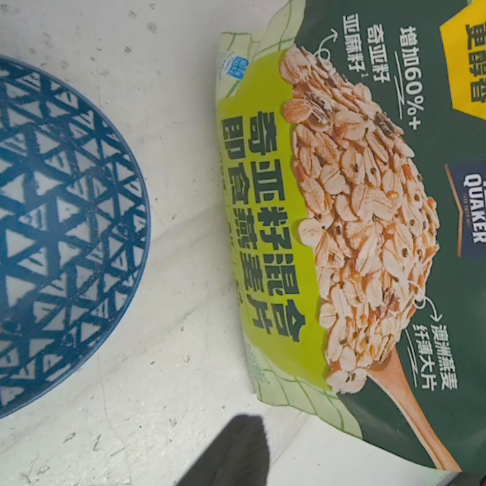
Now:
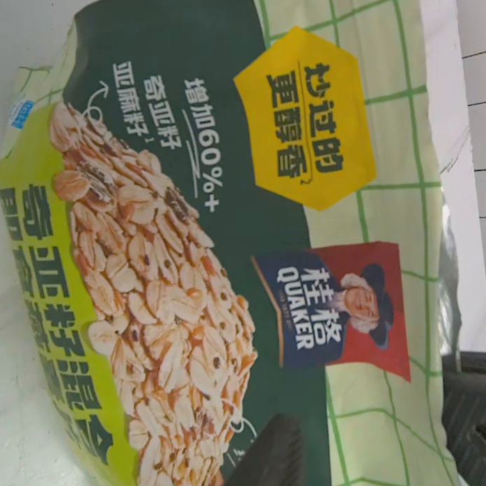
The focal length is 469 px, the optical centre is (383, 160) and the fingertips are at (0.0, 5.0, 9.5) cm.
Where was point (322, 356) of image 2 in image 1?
out of view
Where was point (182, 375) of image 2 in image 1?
[376, 262]
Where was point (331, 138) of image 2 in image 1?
out of view
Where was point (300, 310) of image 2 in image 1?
[479, 211]
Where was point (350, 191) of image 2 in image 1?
out of view
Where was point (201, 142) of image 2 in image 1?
[406, 77]
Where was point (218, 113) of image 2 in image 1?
[422, 55]
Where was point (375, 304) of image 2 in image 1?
out of view
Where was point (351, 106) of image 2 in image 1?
out of view
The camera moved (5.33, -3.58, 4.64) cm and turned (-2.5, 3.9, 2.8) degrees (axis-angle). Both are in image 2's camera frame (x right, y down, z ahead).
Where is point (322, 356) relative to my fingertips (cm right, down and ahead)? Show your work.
Match in image 1: out of view, so can't triangulate
Depth by eye ≈ 14.6 cm
Right of the camera ≈ -1.9 cm
Down from the camera ≈ 5.7 cm
From the fingertips = (right, down, depth) - fingertips = (-1.9, 5.7, 14.6) - (0.0, 5.0, 9.5) = (-1.9, 0.7, 5.1) cm
Between the fingers? no
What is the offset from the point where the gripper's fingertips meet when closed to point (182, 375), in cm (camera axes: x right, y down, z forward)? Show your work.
Match in image 1: (376, 262)
Lens distortion: small
Without the rotation = (376, 262) rotated by (2.5, -3.9, -2.8) degrees = (349, 242)
Shift in x = 349 - 182 = 167 px
Pixels from centre = 349 - 383 = -34 px
Depth = (focal length * move right - pixels from centre * move ahead) / shift = (469 * 5.33 - (-34) * 4.64) / 167 = (2499.77 - (-157.76)) / 167 = 2657.53 / 167 = 15.9 cm
Right of the camera ≈ -6.8 cm
Down from the camera ≈ 6.8 cm
From the fingertips = (right, down, depth) - fingertips = (-6.8, 6.8, 15.9) - (0.0, 5.0, 9.5) = (-6.8, 1.8, 6.4) cm
Between the fingers? no
